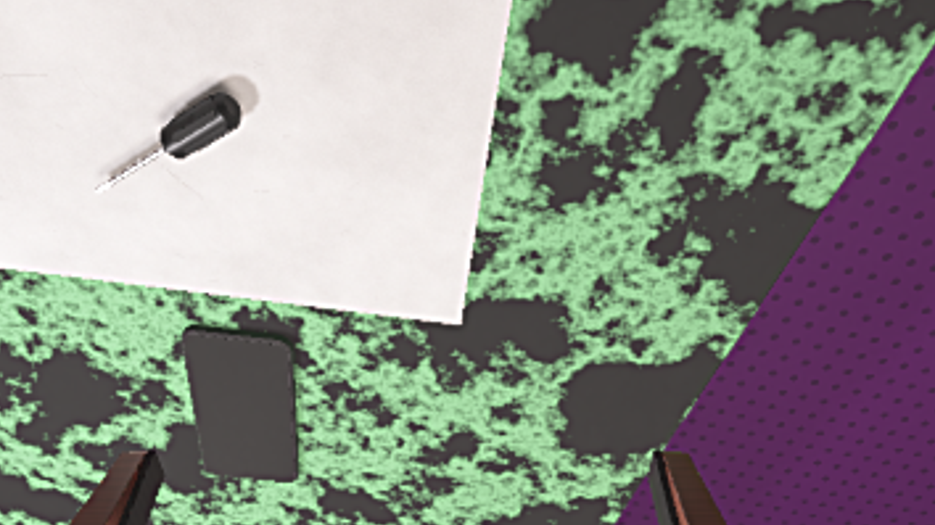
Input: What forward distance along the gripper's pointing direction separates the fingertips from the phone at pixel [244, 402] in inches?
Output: ~10.5 in.
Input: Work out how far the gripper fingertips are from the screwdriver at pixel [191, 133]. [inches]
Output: ~11.3 in.
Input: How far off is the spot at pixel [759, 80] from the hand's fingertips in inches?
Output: ~11.7 in.
